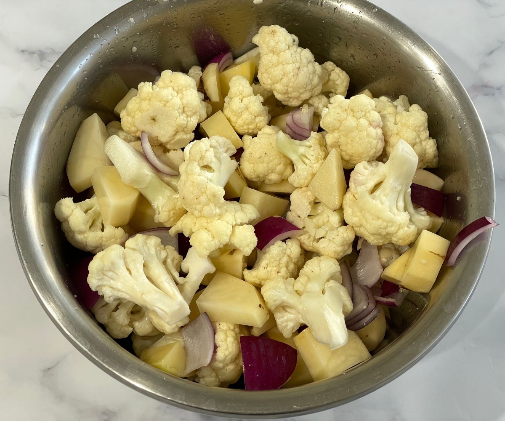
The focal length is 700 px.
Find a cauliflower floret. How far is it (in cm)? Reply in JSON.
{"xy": [385, 199], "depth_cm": 40.1}
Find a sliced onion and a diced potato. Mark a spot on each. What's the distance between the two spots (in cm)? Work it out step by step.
Sliced onion: pixel (198, 342), depth ≈ 40.4 cm
Diced potato: pixel (328, 358), depth ≈ 39.3 cm
Difference across the image ≈ 7.5 cm
Depth difference = 40.4 − 39.3 = 1.1 cm
Straight-line distance = √(difference across the image² + depth difference²) = √(7.5² + 1.1²) = 7.6 cm
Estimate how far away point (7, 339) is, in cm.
46.5
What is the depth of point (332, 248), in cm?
41.7
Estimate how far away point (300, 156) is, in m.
0.43
